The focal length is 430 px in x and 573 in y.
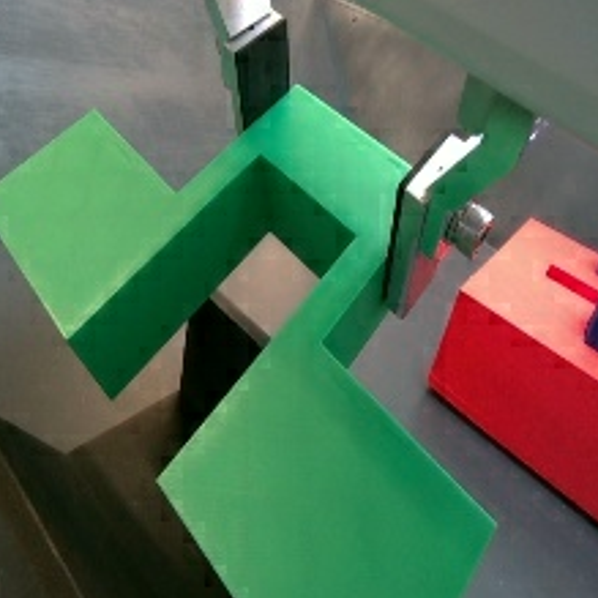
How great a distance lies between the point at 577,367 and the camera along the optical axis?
20.3 cm

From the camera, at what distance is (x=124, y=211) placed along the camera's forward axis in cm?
12.6

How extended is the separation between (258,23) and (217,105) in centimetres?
28.2

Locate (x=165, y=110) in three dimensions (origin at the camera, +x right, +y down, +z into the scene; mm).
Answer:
(-110, -116, 351)

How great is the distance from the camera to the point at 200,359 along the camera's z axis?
17.6cm

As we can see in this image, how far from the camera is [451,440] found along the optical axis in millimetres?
229

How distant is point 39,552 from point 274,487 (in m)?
0.058

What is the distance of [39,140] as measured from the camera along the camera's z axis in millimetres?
273

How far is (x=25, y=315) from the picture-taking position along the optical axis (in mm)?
209

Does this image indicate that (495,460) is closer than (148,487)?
No

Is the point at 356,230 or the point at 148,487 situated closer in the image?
the point at 356,230

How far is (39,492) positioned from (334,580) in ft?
0.271

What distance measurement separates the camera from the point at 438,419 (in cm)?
24.0

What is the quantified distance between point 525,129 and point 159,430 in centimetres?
15.0

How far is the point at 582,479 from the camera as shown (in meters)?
0.210

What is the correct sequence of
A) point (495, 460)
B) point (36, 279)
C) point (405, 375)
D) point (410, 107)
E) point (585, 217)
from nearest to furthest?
point (36, 279)
point (495, 460)
point (405, 375)
point (585, 217)
point (410, 107)

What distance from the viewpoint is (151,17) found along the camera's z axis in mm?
362

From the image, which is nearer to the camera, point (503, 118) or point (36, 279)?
point (503, 118)

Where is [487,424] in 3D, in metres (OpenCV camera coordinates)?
(0.106, 0.053, 0.235)

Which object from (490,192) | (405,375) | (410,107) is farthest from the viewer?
(410,107)

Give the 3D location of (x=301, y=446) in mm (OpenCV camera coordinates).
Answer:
(1, 24, 92)

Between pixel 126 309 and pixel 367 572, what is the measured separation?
0.266 feet

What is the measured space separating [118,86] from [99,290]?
0.255 meters
